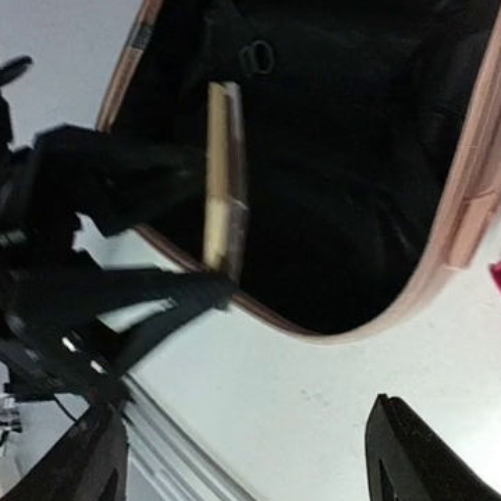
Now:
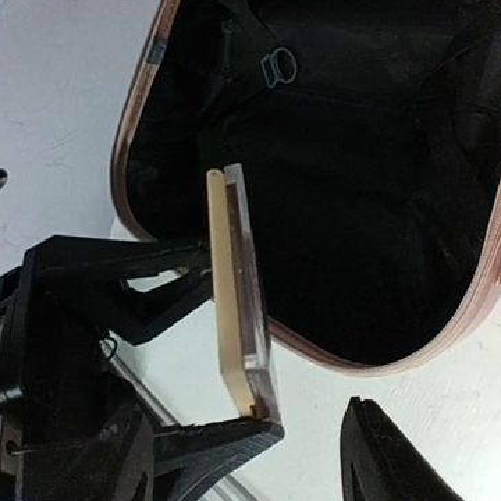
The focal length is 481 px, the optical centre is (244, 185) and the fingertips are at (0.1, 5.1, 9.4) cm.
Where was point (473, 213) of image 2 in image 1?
[428, 203]
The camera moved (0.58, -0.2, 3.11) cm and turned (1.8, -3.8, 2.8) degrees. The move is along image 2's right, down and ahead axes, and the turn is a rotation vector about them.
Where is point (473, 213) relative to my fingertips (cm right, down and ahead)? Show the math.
In image 1: (428, 203)
Lens distortion: too large to triangulate
Estimated depth ~ 28.5 cm
Right of the camera ~ 14.8 cm
Down from the camera ~ 1.8 cm
Offset = (right, down, depth) - fingertips = (14.8, 1.8, 28.5) - (0.1, 5.1, 9.4) = (14.7, -3.3, 19.1) cm
Between the fingers? no
